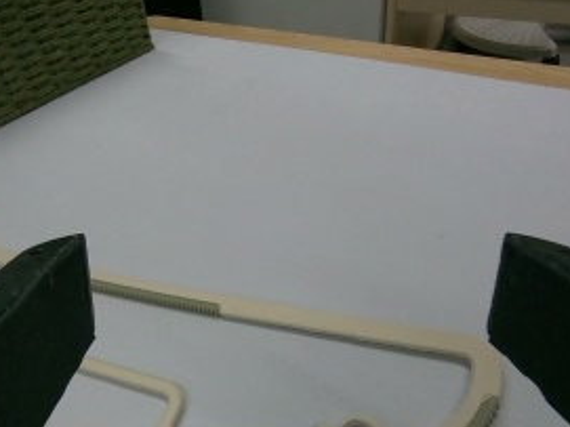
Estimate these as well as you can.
pixel x=432, y=59 vs pixel x=436, y=213, which is further away
pixel x=432, y=59
What depth does the camera see pixel x=310, y=55 at? Round it.
50 centimeters
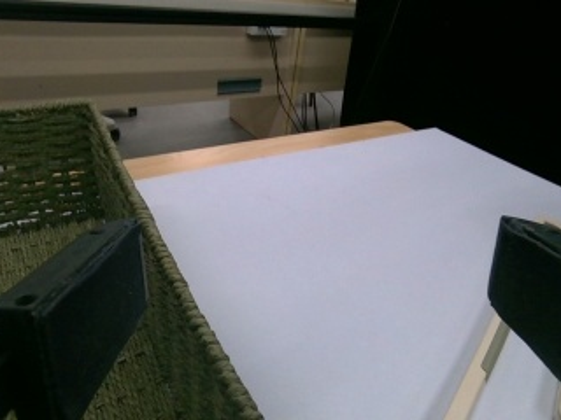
pixel x=353, y=153 vs pixel x=468, y=349, which is further away
pixel x=353, y=153
What depth does the camera see pixel x=288, y=76 at? Round it.
172 centimeters
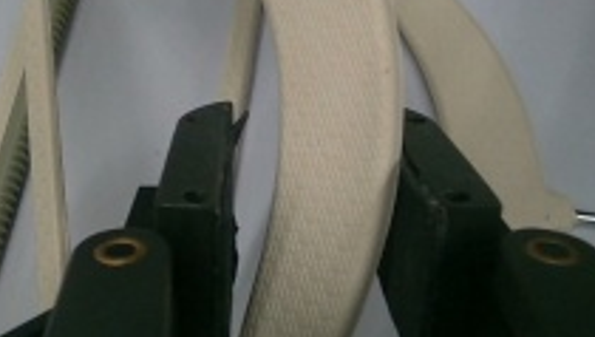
pixel x=55, y=41 vs pixel x=301, y=332, which is further away
pixel x=55, y=41
What depth does the camera see pixel x=270, y=244 at? Round it.
8 centimeters
